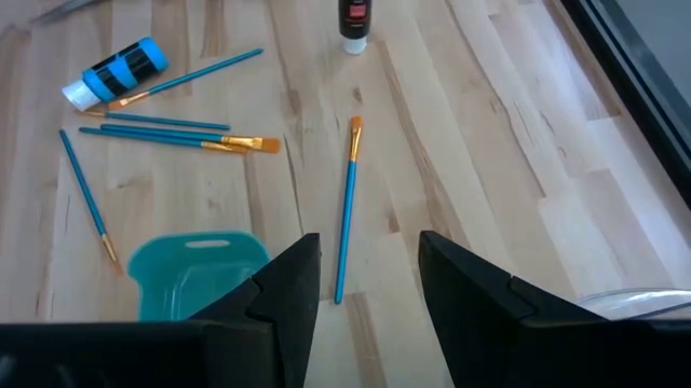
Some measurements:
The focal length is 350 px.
Is rightward gripper motion going to take it away from the blue-handled paintbrush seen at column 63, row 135?
[a] Yes
[b] No
=> [a] Yes
Assess: does a 60 cm forward motion of the gripper take the fingertips past the blue-handled paintbrush?
[a] Yes
[b] No
=> [a] Yes
Can you tell me which way the gripper should slide sideways to avoid the blue paint tube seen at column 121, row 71?
[a] right
[b] left
=> [a] right
For the blue-handled paintbrush to reach the blue paint tube, which vertical direction in the image does it need to move?
[a] down
[b] up
=> [b] up
